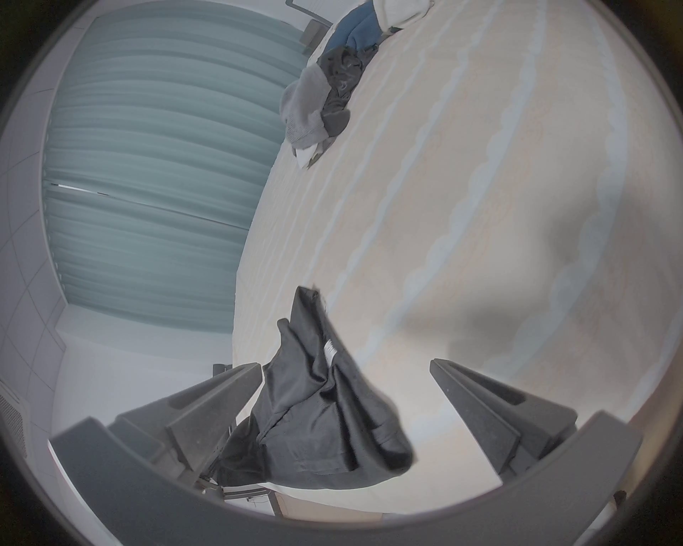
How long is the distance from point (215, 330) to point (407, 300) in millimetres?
2812

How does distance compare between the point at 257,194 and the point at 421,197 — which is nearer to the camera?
the point at 421,197

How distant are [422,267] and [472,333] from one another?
5.6 centimetres

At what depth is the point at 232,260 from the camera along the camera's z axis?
166.9cm

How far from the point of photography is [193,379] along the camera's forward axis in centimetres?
181.7

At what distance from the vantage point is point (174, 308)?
170.7cm

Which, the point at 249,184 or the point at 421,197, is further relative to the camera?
the point at 249,184

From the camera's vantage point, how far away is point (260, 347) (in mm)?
439

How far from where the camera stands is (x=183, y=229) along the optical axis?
4.225 ft

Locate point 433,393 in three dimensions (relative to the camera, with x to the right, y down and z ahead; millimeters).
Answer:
(57, 74, 95)

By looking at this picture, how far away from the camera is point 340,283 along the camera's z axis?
0.665ft

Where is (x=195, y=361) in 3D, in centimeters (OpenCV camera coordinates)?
(-178.8, 107.3, 177.3)

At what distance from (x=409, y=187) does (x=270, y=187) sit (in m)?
0.895

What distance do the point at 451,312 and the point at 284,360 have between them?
9.71 inches

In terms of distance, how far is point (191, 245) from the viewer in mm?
1398

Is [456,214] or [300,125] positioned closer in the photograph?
[456,214]

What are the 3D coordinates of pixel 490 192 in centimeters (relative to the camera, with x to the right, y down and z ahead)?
(9.1, -5.0, 8.8)

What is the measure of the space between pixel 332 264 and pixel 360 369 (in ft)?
0.402

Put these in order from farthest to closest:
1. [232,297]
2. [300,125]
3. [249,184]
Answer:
[232,297] > [249,184] > [300,125]

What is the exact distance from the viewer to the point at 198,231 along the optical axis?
1360mm

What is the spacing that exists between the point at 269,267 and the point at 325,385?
38.1 cm

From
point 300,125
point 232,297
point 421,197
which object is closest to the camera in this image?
point 421,197

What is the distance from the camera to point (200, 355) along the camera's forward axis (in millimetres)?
1855
